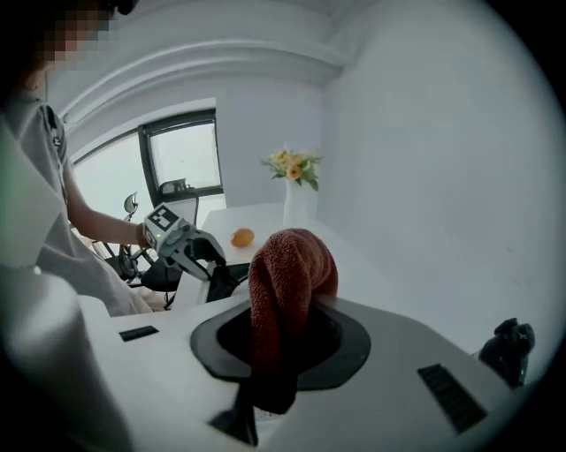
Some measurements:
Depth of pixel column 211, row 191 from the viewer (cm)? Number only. 140.2
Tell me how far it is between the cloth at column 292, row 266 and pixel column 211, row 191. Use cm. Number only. 160.3
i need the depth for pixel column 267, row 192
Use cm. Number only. 130.1
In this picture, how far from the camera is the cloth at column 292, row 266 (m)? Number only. 0.075
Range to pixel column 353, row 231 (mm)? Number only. 1007
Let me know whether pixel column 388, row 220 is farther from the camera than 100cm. no
